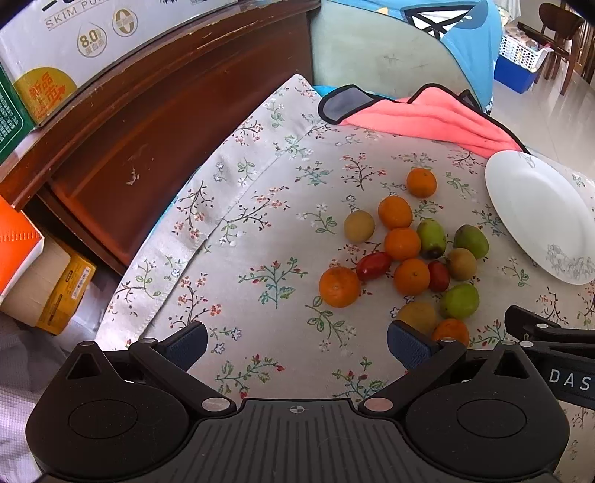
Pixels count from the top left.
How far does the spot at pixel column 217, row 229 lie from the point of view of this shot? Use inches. 10.9 inches.
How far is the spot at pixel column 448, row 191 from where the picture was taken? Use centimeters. 27.3 centimeters.
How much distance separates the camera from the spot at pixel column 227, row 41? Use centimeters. 21.7 centimeters.
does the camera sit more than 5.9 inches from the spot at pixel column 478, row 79 Yes.
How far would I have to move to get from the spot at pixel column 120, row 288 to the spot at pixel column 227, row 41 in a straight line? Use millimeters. 272 millimeters.
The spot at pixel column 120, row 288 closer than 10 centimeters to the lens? No.
